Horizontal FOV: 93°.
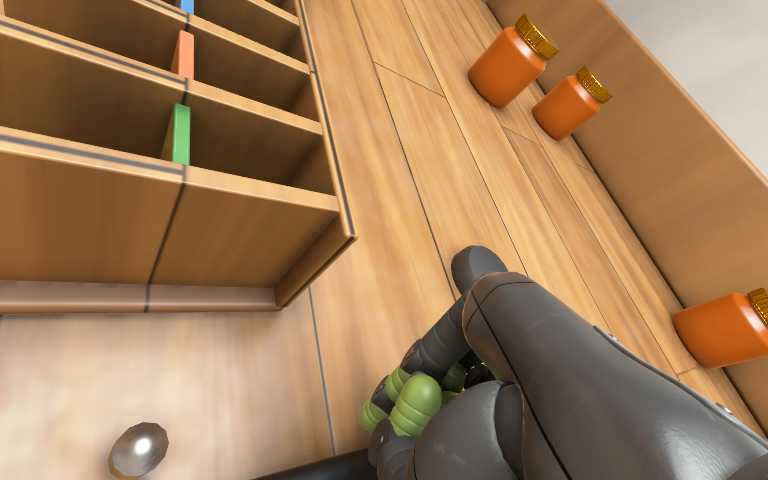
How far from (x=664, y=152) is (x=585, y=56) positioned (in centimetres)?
32.7

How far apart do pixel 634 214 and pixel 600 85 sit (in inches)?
11.22

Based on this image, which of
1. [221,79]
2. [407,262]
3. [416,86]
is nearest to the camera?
[221,79]

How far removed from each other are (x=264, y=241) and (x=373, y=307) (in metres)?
0.116

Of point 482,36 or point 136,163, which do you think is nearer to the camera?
point 136,163

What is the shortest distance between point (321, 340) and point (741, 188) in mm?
827

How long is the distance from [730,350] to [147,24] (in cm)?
79.9

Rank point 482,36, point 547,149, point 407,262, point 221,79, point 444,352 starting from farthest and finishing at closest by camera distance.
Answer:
point 482,36 > point 547,149 > point 407,262 > point 221,79 > point 444,352

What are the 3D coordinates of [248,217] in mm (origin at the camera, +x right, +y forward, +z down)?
(-56, 150, -9)

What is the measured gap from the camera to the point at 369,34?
0.514 m

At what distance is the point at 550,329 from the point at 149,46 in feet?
0.681

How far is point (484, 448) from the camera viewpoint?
85 mm

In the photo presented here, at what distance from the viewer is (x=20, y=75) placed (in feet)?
0.415

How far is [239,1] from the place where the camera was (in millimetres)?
207

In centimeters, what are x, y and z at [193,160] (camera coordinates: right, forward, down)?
(-9.3, 17.8, -3.9)

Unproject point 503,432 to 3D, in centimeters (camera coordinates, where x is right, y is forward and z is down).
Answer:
(2.8, 8.5, 4.5)

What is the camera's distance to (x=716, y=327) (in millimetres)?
570

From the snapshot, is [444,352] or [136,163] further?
[444,352]

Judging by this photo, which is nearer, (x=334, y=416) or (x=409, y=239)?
(x=334, y=416)

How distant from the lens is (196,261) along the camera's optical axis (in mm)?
169

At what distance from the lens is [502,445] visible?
0.279 feet

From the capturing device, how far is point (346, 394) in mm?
217

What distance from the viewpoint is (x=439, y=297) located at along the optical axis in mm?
311
